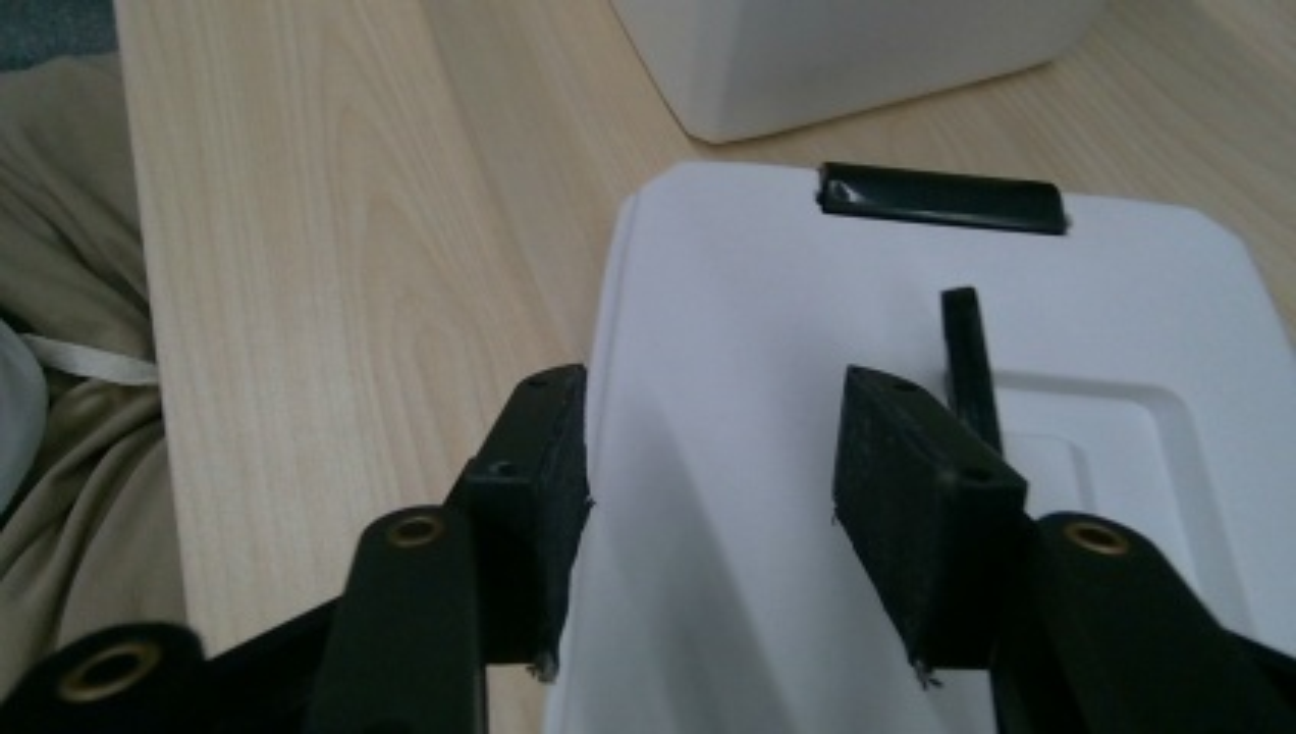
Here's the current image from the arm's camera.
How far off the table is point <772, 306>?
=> 1in
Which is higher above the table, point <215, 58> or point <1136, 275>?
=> point <1136, 275>
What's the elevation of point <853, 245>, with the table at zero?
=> 1in
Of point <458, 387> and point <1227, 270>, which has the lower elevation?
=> point <458, 387>
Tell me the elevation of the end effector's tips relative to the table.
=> 3in
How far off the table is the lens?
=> 7in
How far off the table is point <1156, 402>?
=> 1in
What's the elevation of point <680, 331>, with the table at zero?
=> 1in
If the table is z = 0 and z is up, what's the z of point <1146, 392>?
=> 1in
